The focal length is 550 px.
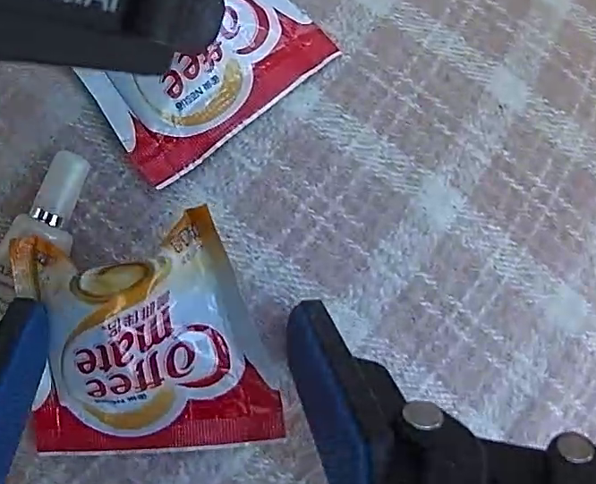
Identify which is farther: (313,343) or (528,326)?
(528,326)

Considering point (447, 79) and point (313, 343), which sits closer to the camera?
point (313, 343)

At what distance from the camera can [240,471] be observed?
0.394 ft

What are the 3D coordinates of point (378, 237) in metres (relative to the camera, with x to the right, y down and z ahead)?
(0.019, -0.001, 0.130)

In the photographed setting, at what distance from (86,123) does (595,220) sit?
138mm

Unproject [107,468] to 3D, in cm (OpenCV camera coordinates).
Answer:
(-4.3, 5.6, 12.0)

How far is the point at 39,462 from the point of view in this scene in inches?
4.69

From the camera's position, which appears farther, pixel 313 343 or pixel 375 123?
pixel 375 123

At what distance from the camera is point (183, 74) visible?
0.444 feet

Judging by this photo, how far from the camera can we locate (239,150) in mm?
134

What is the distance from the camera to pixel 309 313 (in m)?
0.113

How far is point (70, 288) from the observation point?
4.52 inches

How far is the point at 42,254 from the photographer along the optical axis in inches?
4.66

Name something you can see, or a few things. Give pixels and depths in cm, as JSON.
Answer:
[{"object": "tube", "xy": [43, 226], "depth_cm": 12.4}]

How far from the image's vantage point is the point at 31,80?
136 millimetres

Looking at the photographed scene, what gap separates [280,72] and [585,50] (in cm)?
9.2

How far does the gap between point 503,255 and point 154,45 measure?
9.5 cm
